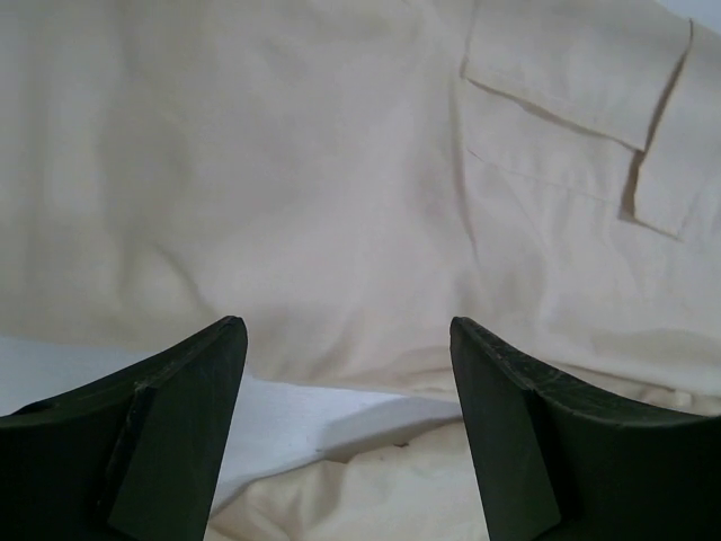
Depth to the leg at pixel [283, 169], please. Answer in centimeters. Relative to the camera, the leg at pixel [283, 169] sits at a depth of 20.6 cm.
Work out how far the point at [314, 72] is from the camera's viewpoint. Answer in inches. The z-distance from the camera to the point at [314, 72] is 8.0 in.
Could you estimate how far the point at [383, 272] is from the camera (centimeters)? The distance between the lens and the point at [383, 272] is 23.8 cm.
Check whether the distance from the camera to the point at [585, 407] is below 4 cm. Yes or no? no
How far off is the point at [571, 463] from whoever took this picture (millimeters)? The range from the camera to the point at [571, 463] is 63 mm.
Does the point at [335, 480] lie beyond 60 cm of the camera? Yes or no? no
